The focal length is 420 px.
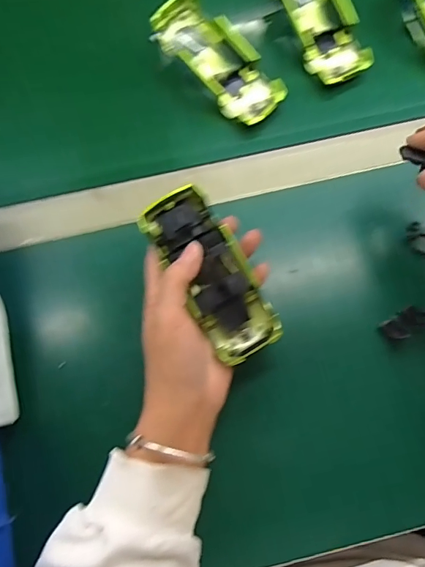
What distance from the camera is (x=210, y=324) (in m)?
0.324

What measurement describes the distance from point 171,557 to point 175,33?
1.471ft

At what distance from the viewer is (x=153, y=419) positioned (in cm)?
27.9

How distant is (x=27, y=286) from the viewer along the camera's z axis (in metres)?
0.378

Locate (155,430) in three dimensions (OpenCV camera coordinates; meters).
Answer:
(-0.038, 0.098, 0.276)

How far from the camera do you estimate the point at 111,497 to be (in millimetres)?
269

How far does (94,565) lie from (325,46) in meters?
0.485

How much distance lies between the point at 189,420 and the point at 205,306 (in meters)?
0.088

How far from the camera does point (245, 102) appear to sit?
1.393 ft

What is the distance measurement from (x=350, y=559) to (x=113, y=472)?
220 millimetres

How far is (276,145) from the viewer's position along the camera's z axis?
0.443 m

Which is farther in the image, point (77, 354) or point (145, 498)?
point (77, 354)

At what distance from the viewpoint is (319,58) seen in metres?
0.440

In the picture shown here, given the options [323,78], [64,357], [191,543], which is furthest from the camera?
[323,78]

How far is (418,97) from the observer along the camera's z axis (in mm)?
438

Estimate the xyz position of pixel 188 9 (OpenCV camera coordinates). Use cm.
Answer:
(-2.2, -25.8, 42.0)

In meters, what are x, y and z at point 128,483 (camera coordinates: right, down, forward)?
(-0.054, 0.130, 0.267)

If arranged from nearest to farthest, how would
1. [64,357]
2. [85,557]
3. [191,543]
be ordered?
1. [85,557]
2. [191,543]
3. [64,357]

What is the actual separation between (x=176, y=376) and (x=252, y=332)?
3.00 inches

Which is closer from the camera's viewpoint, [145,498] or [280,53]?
[145,498]

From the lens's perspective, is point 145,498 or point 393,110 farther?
point 393,110

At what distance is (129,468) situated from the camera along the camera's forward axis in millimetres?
272

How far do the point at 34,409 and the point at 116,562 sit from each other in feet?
0.452
